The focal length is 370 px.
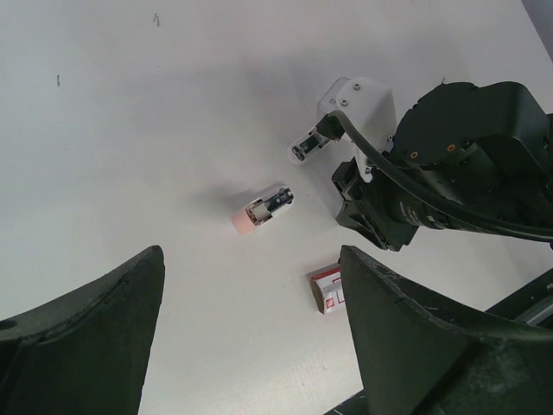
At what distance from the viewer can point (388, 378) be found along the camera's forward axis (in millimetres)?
97

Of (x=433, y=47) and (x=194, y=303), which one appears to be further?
(x=433, y=47)

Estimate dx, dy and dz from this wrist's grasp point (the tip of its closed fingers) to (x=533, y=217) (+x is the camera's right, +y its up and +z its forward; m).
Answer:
(0.163, 0.013, 0.080)

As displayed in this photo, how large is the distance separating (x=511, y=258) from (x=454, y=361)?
54.4 centimetres

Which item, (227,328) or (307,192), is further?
(307,192)

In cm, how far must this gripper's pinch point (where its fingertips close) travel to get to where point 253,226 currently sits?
18.7

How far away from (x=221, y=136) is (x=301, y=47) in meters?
0.168

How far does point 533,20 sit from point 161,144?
0.719 metres

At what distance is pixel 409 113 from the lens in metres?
0.237

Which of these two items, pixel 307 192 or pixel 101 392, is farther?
pixel 307 192

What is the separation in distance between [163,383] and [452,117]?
12.46 inches

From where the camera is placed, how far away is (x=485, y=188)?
230 mm

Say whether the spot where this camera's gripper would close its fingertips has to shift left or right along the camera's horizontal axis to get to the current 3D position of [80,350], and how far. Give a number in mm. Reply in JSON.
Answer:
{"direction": "left", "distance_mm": 31}

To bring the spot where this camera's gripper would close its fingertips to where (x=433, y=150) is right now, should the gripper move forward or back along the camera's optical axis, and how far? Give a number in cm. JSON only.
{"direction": "forward", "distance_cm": 6.7}

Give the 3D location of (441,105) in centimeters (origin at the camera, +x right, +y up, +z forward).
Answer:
(9.6, 5.9, 22.3)

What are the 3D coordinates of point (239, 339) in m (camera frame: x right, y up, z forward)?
(-0.037, -0.131, 0.368)

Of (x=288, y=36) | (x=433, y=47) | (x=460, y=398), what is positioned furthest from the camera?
(x=433, y=47)

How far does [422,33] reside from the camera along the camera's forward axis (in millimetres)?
564

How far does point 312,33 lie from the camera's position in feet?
1.606

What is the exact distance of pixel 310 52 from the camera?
48.2cm

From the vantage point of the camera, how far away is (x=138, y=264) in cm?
11.6

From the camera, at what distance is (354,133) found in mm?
273

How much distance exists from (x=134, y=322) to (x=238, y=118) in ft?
1.124

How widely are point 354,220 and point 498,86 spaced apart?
0.206m

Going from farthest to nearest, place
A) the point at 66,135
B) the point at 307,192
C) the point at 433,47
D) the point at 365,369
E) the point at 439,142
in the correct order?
the point at 433,47
the point at 307,192
the point at 66,135
the point at 439,142
the point at 365,369

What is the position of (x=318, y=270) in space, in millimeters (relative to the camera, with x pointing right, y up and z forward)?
(46, -69, 416)

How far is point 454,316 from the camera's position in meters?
0.079
